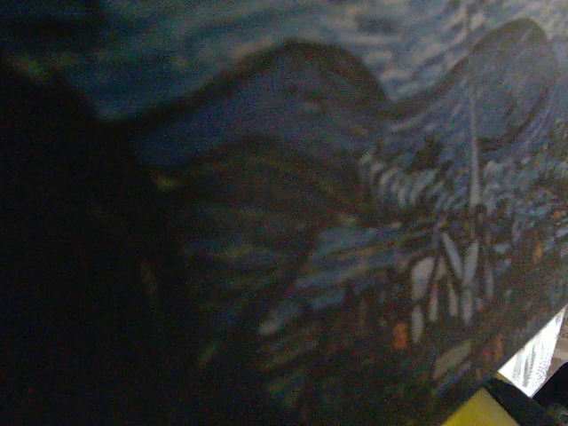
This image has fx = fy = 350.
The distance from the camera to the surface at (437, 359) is 60 mm.
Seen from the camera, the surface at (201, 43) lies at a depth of 34 mm.
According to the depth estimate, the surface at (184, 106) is 35 mm from the camera.
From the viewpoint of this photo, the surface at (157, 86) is 33 mm away.
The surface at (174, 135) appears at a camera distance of 35 mm.
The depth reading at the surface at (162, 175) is 35 mm.
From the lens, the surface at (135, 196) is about 34 mm away.
